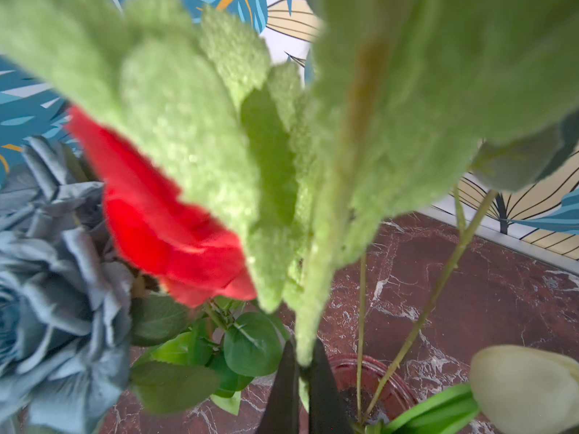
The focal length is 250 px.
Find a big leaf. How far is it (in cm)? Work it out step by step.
Pixel: (170, 387)
Edge pixels: (130, 384), (211, 393)
Size in pixels = sqrt((211 - 130)^2 + (393 - 384)^2) = 81 px
Actual size: about 4.4 cm
Distance = focal length * actual size / size in pixels = 250 * 4.4 / 81 = 13.6 cm
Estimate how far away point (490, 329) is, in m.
0.357
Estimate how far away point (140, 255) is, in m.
0.085
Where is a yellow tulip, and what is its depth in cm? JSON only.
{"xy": [532, 386], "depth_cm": 10.6}
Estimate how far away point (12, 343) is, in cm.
10.0
